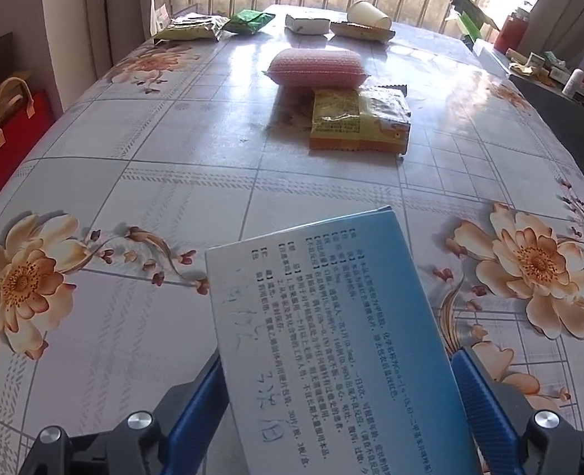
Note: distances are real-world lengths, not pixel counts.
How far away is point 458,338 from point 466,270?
0.048m

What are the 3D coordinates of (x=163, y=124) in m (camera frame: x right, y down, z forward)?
(-0.112, -0.097, 0.270)

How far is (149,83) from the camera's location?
0.324m

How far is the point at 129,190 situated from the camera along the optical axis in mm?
215

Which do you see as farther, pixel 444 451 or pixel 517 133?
pixel 517 133

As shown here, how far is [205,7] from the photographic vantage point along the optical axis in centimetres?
187.9

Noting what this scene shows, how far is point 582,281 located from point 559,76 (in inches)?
39.97

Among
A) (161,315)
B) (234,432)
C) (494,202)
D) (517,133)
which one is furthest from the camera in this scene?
(517,133)

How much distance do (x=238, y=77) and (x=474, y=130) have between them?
253mm

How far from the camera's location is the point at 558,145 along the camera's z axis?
323mm

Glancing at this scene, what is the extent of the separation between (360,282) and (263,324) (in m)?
0.034

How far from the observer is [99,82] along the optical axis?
337 mm

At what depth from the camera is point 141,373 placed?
0.139 meters

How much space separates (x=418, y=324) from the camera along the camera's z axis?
10.0 centimetres

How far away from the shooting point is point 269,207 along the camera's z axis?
0.211m

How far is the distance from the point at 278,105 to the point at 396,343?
256 mm

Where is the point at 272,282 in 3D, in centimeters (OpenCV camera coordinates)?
(-0.7, 1.5, 11.1)

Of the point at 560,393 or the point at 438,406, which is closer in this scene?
the point at 438,406

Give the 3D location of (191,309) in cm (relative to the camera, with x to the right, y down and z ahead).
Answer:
(-5.1, 3.4, 16.3)

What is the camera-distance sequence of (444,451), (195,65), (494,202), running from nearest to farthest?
1. (444,451)
2. (494,202)
3. (195,65)

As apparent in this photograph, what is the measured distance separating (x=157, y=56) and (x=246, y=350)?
0.429 m

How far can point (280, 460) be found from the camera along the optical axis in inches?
3.13

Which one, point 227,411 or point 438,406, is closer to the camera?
point 438,406
